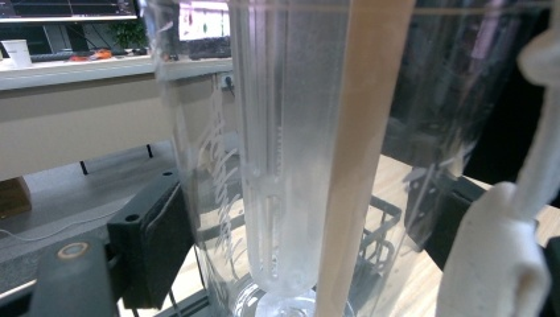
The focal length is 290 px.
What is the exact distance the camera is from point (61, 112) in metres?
1.253

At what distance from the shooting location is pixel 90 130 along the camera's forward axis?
134.0 centimetres

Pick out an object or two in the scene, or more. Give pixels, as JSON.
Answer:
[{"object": "jug", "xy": [291, 152]}]

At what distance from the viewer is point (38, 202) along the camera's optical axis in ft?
5.272

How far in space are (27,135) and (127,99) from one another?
1.387ft

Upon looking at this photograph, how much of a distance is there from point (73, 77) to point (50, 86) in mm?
103

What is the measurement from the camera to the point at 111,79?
131.5 cm

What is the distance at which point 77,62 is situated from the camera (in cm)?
125.6

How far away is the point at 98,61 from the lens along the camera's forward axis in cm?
127.2

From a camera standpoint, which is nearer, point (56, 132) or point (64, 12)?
point (56, 132)

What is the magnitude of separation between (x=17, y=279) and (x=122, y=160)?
41.91 inches

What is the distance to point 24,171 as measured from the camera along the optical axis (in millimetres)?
1248

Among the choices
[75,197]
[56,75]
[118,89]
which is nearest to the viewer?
[56,75]

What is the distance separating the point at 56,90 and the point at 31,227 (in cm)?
72.5

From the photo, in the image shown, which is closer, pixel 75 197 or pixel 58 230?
pixel 58 230

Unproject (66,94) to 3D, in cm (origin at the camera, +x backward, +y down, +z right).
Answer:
(-123.9, -28.1, -93.1)

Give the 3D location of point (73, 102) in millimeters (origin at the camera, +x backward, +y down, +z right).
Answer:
(-1264, -251, -920)

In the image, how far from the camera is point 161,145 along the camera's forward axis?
2291 mm
